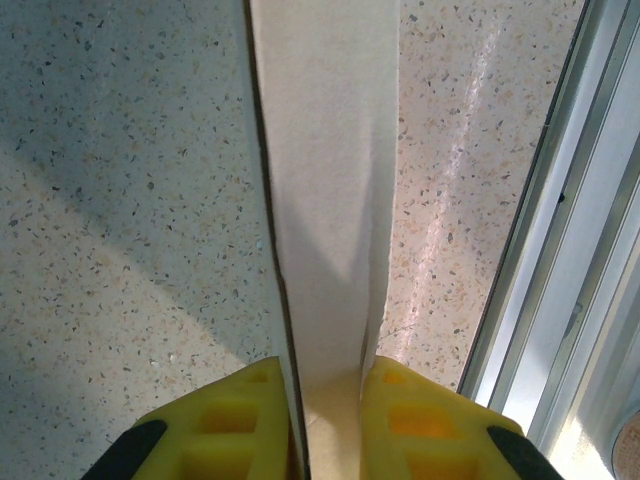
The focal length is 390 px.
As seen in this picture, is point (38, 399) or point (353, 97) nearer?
point (353, 97)

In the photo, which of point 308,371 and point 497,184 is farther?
point 497,184

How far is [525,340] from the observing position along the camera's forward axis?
0.725ft

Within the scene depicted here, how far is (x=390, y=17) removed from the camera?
0.210 ft

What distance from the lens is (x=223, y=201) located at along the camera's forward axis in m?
0.200

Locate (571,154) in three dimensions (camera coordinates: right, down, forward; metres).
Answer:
(0.131, -0.044, 0.201)

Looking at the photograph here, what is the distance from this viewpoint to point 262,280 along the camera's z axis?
0.209 meters

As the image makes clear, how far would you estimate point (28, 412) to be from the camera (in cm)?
22.0

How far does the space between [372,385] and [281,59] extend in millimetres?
61

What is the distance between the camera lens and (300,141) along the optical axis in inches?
2.50

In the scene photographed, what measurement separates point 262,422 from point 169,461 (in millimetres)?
15

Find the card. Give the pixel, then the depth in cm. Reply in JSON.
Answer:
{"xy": [330, 190], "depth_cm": 6.7}

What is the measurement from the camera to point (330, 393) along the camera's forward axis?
2.95 inches

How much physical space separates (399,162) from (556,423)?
18.5cm

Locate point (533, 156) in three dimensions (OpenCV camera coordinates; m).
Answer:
(0.111, -0.043, 0.201)

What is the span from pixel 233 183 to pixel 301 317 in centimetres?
14.2

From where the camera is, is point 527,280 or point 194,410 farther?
point 527,280

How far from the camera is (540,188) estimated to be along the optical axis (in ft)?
0.670
